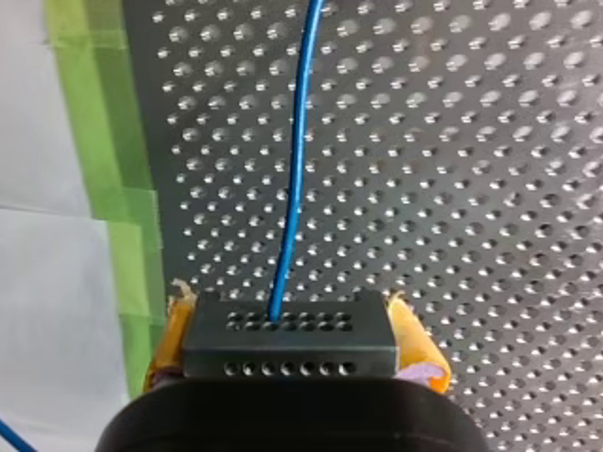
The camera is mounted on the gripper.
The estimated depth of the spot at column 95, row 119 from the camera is thirty-seven centimetres.
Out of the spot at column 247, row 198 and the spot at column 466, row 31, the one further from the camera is the spot at column 247, row 198.
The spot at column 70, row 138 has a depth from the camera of thirty-eight centimetres.
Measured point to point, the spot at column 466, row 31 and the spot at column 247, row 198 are sixteen centimetres apart.
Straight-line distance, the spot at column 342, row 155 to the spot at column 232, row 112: seven centimetres.
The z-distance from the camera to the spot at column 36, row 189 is forty centimetres.
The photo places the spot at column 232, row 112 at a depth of thirty-five centimetres.
